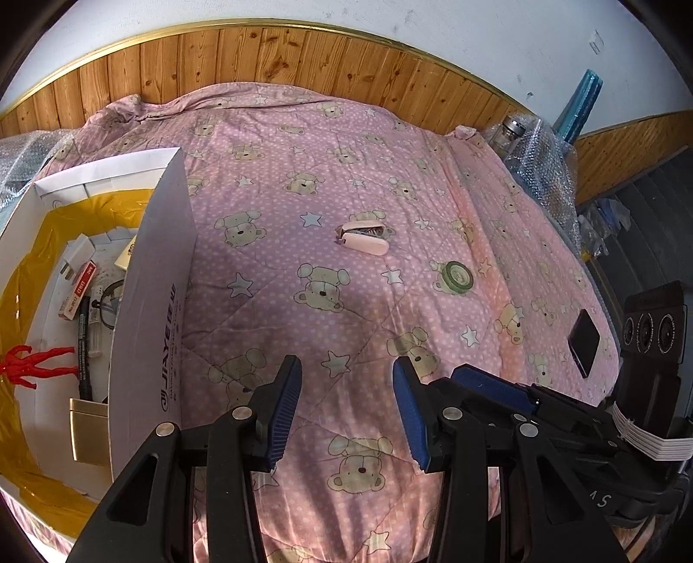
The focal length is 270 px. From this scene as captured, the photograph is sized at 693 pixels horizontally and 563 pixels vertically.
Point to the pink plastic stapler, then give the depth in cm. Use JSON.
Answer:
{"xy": [363, 241], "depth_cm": 31.8}

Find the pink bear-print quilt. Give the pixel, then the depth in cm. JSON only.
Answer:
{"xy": [303, 182], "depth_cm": 37.6}

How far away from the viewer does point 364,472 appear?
7.81 inches

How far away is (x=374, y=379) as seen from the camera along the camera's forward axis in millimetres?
250

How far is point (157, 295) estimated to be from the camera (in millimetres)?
160

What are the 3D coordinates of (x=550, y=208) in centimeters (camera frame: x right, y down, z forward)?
(67.9, -28.4, 66.0)

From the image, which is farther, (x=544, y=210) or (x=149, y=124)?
(x=544, y=210)

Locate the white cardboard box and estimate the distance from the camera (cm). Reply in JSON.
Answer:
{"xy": [152, 303], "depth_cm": 14.9}

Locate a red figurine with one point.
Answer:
(30, 362)

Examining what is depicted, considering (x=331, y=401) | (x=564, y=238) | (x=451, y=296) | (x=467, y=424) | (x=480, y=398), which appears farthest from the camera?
(x=564, y=238)

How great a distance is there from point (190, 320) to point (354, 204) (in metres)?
0.27

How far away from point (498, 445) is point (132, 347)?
0.586ft

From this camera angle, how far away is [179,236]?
20.9cm

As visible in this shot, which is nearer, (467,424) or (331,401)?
(467,424)

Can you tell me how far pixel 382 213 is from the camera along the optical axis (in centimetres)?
37.9

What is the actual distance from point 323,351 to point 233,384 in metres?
0.09

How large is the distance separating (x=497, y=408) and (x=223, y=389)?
0.21 m

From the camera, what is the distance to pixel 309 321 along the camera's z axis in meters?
0.26

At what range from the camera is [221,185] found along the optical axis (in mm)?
331

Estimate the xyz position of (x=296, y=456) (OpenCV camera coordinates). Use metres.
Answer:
(-0.042, 0.138, 0.193)

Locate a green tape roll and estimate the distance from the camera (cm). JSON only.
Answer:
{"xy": [454, 276], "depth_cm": 35.5}

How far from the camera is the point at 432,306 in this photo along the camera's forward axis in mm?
312
